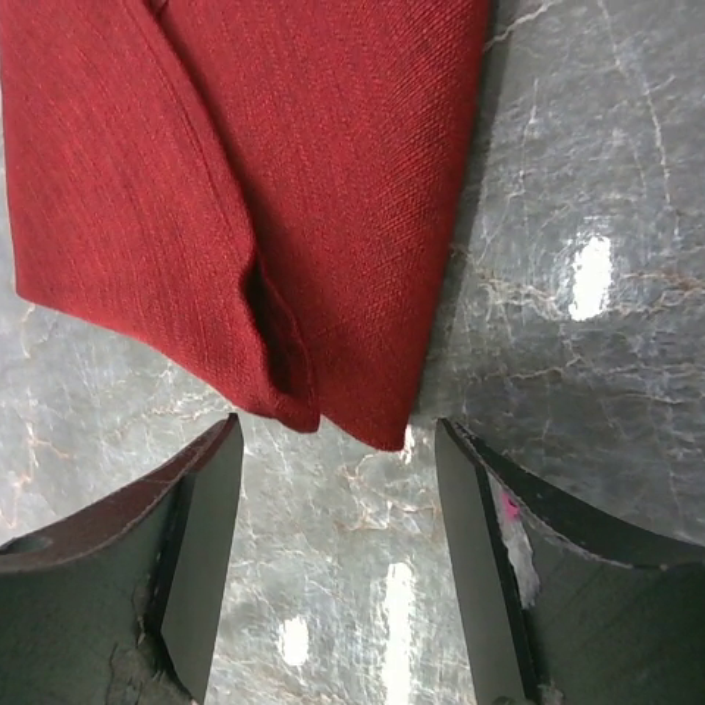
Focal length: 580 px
**How far forward of the tool tip is the red cloth at pixel (237, 169), along the tool axis? Report lengths in cm. Digits only.**
8

**Say whether the arm needs to shift left or right to align with the red cloth at pixel (237, 169).**
left

